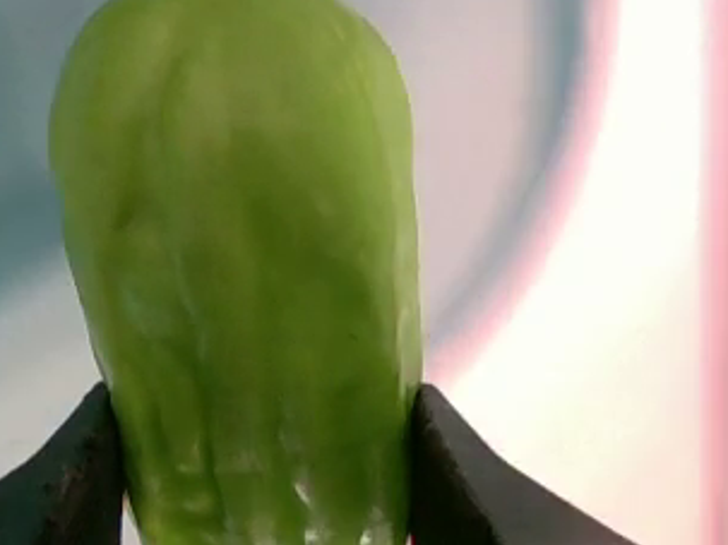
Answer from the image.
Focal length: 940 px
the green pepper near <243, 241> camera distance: 4.2 in
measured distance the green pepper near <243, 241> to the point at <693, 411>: 19.5 in
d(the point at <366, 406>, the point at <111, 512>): 1.4 in
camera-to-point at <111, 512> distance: 4.2 in
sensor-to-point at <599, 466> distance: 19.2 in
